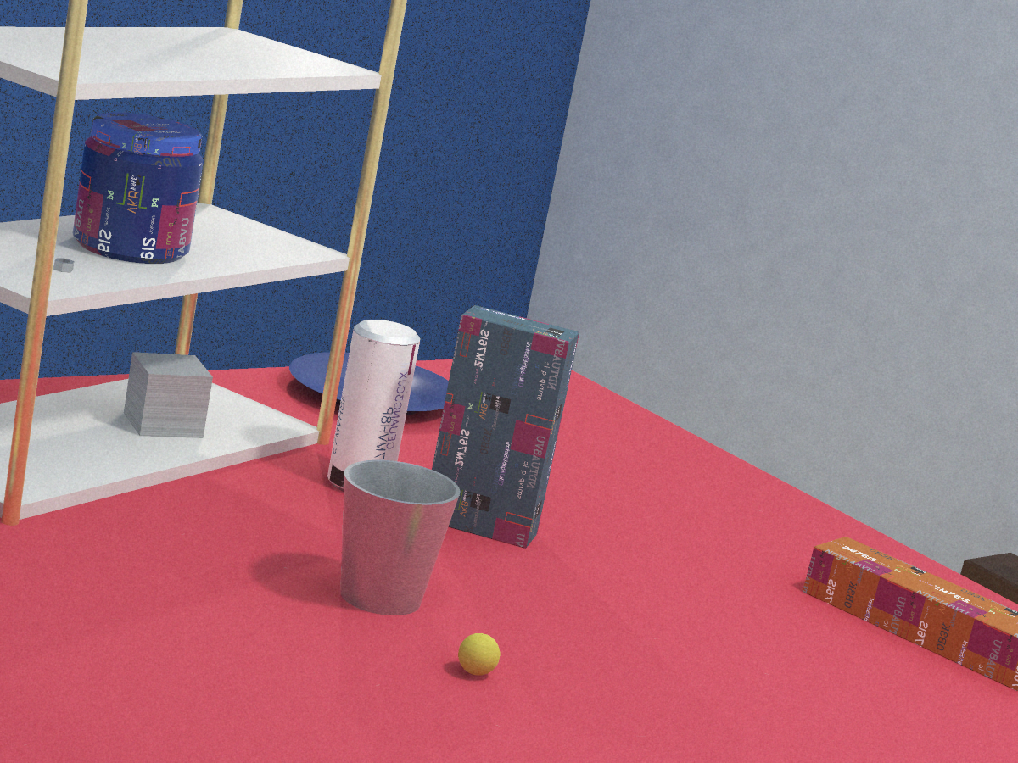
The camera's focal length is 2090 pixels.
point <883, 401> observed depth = 14 ft
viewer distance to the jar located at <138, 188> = 5 ft
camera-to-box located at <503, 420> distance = 5 ft
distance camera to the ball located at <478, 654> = 5 ft
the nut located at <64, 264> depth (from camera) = 5 ft
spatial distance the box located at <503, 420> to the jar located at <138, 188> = 1 ft
